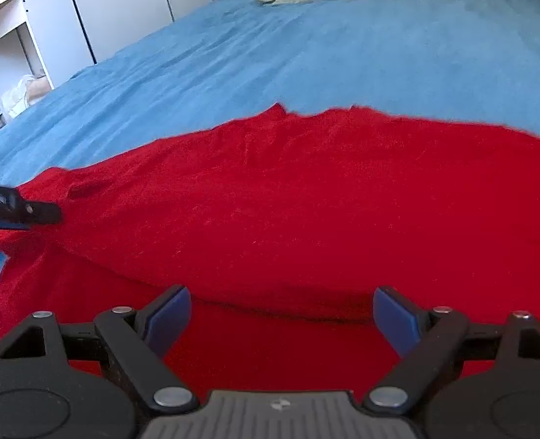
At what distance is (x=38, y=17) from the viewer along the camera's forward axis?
28.24 inches

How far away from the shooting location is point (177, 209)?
27.3 centimetres

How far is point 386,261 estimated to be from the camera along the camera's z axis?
0.193 meters

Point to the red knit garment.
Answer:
(323, 205)

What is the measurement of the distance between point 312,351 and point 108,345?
0.115 metres

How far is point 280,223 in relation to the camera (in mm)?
236

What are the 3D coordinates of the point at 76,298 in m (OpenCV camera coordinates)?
(-0.137, 0.056, 0.228)

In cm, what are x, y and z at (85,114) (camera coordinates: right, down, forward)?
(-30.0, -16.8, 52.1)

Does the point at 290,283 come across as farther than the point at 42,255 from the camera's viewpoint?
No

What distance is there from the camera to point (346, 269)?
0.641 ft

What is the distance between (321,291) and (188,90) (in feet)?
1.340

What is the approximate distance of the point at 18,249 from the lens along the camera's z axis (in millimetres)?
277

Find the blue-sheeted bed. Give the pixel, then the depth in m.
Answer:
[323,47], 0.524 m

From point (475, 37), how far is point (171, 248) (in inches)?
21.27

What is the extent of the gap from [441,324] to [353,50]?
1.617 feet

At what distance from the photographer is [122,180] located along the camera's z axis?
1.079 feet

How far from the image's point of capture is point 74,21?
0.843 m

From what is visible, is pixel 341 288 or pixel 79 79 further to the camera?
pixel 79 79

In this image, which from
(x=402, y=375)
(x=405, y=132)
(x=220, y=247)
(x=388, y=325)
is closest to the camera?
(x=402, y=375)
